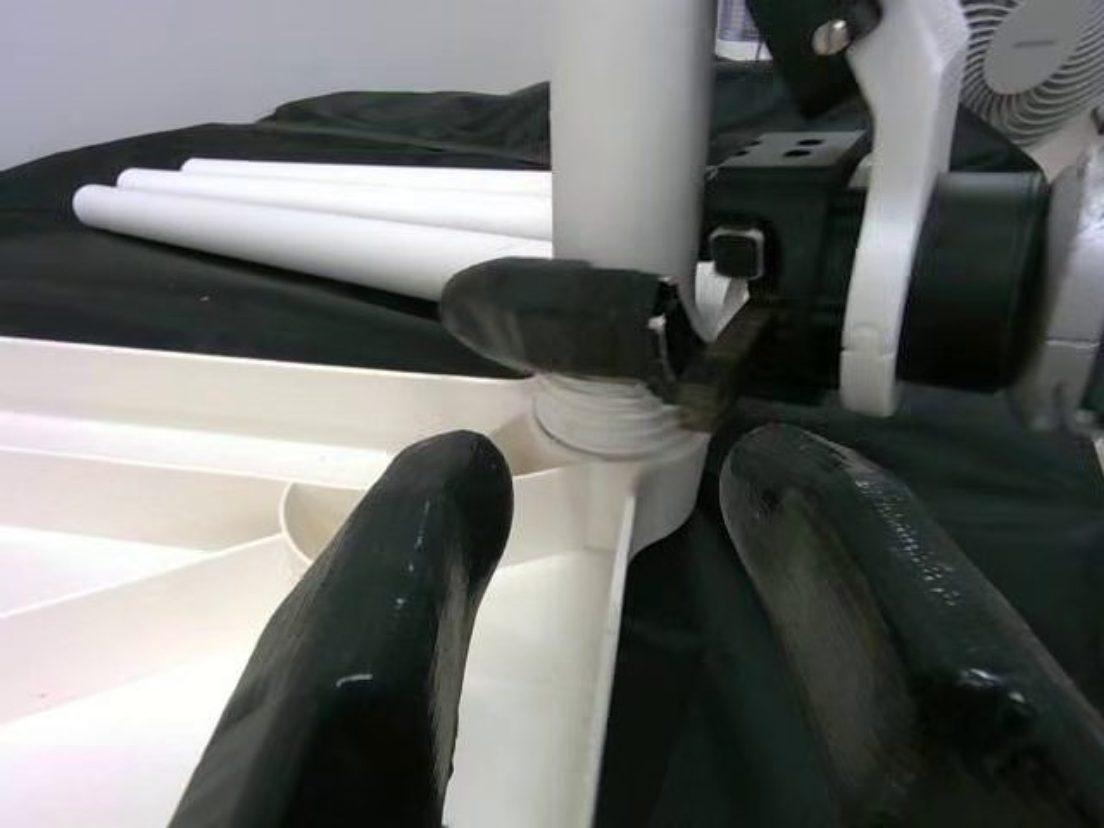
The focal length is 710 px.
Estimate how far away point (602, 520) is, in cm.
19.3
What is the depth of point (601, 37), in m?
0.137
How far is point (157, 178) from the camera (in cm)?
36.4
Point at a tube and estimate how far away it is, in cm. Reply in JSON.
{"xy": [411, 259], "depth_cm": 29.4}
